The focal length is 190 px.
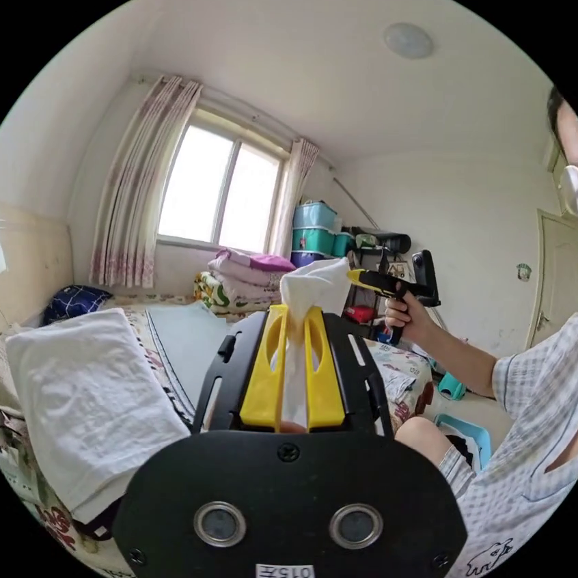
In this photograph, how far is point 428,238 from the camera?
205.7 cm

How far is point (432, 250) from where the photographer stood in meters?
2.011

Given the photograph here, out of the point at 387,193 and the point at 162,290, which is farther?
the point at 387,193

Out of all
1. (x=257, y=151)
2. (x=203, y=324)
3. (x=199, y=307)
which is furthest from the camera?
(x=257, y=151)

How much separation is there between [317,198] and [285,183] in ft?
2.110

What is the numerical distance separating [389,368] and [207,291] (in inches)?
63.55

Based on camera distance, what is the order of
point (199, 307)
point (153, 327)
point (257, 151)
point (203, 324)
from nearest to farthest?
point (153, 327)
point (203, 324)
point (199, 307)
point (257, 151)

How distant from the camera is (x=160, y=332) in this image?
1.012 m

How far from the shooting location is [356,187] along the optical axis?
2843mm

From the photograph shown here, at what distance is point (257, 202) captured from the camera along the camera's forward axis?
8.727 ft

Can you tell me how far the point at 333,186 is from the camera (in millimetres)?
3171

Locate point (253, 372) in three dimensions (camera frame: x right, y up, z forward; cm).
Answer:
(-1.5, -3.5, 7.5)

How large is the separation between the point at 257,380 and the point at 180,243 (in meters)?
2.327

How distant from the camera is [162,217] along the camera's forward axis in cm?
185.1

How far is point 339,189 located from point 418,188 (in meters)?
1.377

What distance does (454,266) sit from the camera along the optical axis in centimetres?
181.4

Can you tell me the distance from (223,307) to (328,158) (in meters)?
3.173

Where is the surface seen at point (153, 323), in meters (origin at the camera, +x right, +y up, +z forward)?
(-0.943, -0.224, 1.121)

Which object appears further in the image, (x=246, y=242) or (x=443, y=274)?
(x=246, y=242)

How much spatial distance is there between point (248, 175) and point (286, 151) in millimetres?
783

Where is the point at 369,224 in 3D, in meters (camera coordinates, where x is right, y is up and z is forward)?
(1.213, 0.996, 2.684)

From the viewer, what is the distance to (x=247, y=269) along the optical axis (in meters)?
1.673

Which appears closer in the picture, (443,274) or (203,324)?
(203,324)
